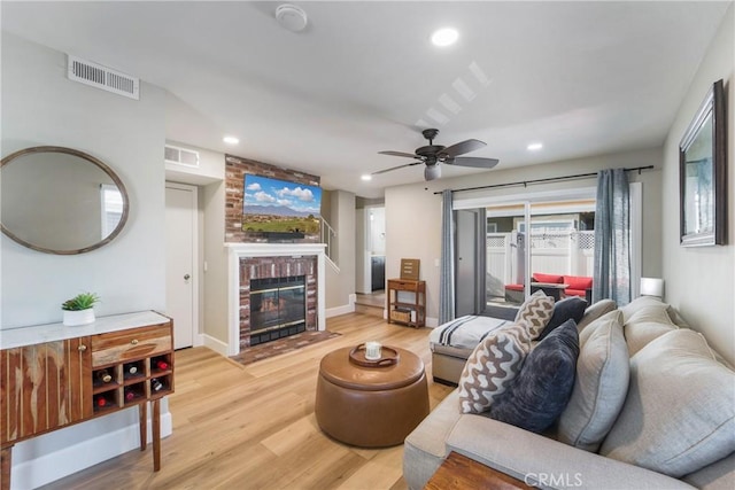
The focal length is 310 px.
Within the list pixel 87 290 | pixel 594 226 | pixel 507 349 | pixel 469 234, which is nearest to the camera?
pixel 507 349

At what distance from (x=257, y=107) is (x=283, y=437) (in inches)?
102

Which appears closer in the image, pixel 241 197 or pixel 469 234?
pixel 241 197

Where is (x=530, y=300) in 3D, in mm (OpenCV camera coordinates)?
(1499, 508, 2885)

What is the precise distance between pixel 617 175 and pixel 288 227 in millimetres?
4276

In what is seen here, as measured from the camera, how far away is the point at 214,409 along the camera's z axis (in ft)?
8.75

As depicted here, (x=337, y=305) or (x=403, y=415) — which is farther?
(x=337, y=305)

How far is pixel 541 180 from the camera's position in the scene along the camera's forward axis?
438cm

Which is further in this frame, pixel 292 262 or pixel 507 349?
pixel 292 262

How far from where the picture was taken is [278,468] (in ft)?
6.43

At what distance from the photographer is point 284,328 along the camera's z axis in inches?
183

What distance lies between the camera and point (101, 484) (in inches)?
71.5

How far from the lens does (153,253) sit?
7.47 ft

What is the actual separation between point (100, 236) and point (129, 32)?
1.24m

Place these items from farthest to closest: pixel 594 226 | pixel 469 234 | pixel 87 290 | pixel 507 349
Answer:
pixel 469 234
pixel 594 226
pixel 87 290
pixel 507 349

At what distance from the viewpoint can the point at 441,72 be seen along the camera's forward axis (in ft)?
6.89

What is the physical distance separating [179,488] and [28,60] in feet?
8.62

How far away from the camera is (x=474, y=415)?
1.33 metres

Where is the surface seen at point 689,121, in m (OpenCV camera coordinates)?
(2.29, -0.88, 2.22)

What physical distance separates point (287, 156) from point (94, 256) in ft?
8.11

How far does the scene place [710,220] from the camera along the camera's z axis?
159 centimetres

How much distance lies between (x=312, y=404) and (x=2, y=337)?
6.60 ft

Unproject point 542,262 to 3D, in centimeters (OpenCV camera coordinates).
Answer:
(265, 26, 473)
